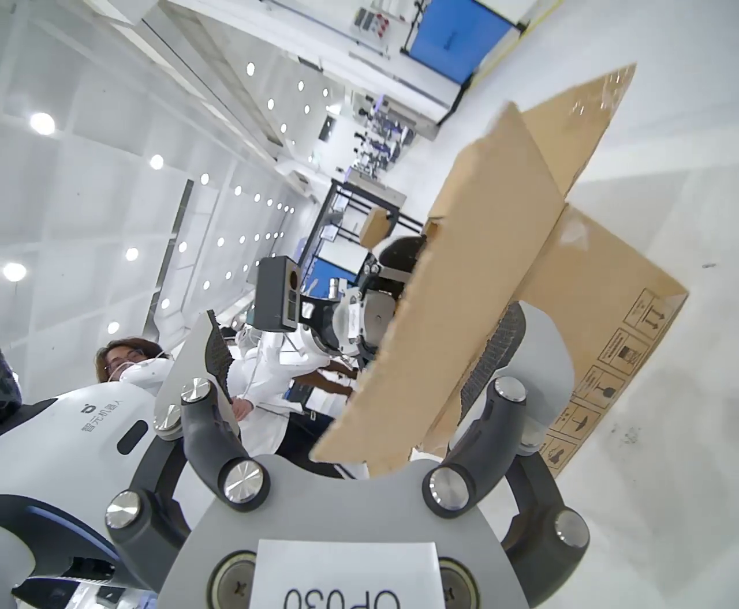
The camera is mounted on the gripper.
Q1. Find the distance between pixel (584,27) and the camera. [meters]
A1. 1.534 meters.

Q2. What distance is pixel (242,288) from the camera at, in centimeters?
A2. 759.5 centimeters.

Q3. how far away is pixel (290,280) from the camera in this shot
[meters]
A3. 0.257 meters.

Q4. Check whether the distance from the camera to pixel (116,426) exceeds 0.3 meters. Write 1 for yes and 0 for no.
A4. 1

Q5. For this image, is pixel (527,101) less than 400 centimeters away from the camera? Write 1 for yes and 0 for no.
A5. 1

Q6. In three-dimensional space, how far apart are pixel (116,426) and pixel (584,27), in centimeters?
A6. 294.1 centimeters.

